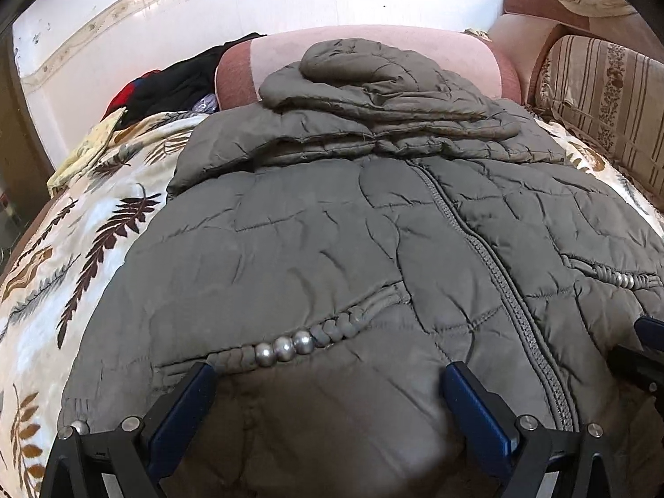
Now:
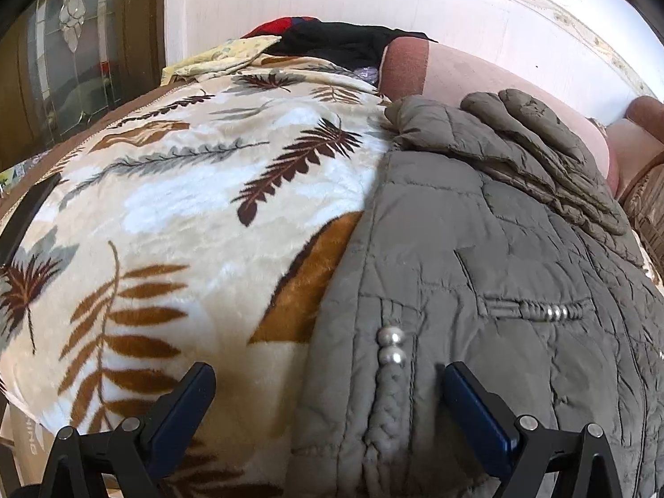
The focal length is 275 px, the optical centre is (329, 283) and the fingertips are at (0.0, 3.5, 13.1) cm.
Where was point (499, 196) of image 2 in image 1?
[253, 197]
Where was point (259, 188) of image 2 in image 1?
[70, 308]
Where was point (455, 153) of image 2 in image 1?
[218, 170]
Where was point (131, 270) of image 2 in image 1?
[21, 402]
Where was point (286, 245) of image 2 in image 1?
[73, 357]
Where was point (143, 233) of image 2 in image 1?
[24, 372]
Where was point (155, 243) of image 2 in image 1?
[28, 378]
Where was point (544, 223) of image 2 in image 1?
[338, 190]
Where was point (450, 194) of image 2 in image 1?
[173, 240]
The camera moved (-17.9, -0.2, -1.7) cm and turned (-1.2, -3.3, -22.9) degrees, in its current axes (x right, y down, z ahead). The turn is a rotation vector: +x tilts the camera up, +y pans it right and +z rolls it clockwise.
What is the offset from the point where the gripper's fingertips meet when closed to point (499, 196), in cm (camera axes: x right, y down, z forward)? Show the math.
Match in image 1: (253, 197)
Lens distortion: too large to triangulate
Depth: about 22.4 cm
Right of the camera: about 16.8 cm
Down from the camera: about -8.6 cm
From the fingertips = (right, down, depth) - fingertips = (16.8, -8.6, 22.4) - (0.0, 3.5, 13.1) = (16.8, -12.1, 9.3) cm
Would closing now pinch that exact spot? no
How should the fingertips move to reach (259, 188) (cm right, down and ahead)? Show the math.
Match in image 1: (70, 308)
Lens distortion: too large to triangulate
Depth: about 21.1 cm
Right of the camera: about -5.7 cm
Down from the camera: about -7.8 cm
From the fingertips = (right, down, depth) - fingertips = (-5.7, -7.8, 21.1) - (0.0, 3.5, 13.1) = (-5.7, -11.3, 8.0) cm
Would closing now pinch that exact spot? no
